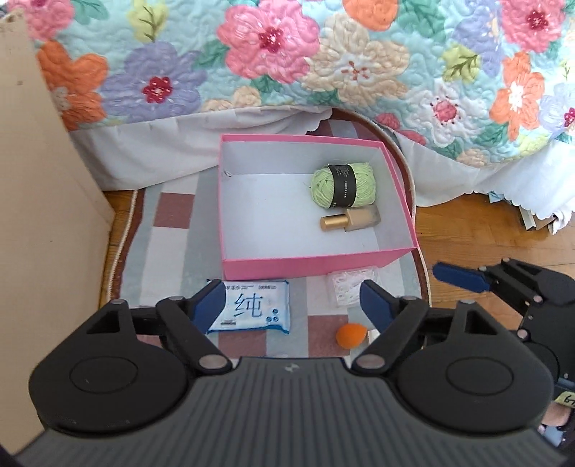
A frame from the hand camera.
The pink box at 316,257 is how far from the camera?
33.2 centimetres
Could you estimate how far the bottle at 350,220 is from the camera?
45.4 centimetres
how much further is the green yarn ball at 343,185 than the blue wipes pack at 252,307 from the cam
6.7 centimetres
Find how much deeper the checked rug at 169,216 is than the floral quilt at 323,54 in this image.
11.3 centimetres
distance from camera to the orange sponge at 350,336?
36.3 centimetres
How far apart, point to point, are the bottle at 350,220 and the orange sponge at 350,336?
19.5 centimetres
please estimate depth for the point at 303,201
48.6 centimetres
